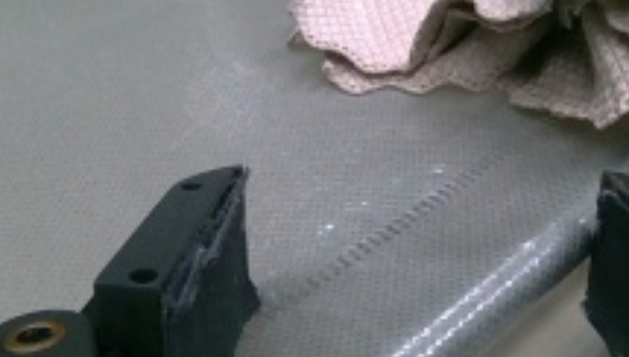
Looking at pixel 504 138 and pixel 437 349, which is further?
pixel 504 138

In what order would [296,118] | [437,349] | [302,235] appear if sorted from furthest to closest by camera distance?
[296,118] > [302,235] > [437,349]

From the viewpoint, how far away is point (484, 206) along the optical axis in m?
0.147

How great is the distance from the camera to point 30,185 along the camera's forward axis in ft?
0.600

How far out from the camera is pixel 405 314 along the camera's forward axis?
110mm

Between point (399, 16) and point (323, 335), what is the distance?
0.122 meters

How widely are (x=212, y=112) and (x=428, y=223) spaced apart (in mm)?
82

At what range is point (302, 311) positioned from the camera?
12.0 centimetres

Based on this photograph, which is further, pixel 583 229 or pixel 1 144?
pixel 1 144

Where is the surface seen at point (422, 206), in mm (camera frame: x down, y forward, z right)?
(7, 154, 27)

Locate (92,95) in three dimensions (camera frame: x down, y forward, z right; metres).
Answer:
(-0.026, 0.209, -0.070)

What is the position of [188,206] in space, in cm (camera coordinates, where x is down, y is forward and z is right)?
(0.4, 9.0, -1.7)

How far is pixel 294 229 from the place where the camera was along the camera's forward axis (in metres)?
0.151

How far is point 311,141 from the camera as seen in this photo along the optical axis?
18.1cm

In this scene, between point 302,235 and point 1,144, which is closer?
point 302,235

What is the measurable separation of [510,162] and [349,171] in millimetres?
42

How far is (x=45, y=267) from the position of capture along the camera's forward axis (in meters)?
0.158

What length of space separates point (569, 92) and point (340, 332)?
4.00 inches

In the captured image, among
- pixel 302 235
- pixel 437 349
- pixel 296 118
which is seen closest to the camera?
pixel 437 349

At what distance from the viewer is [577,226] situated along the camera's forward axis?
0.346 feet

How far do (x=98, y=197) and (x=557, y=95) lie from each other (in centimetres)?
12.9

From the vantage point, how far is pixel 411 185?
0.162m

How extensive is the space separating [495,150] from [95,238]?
4.19 inches
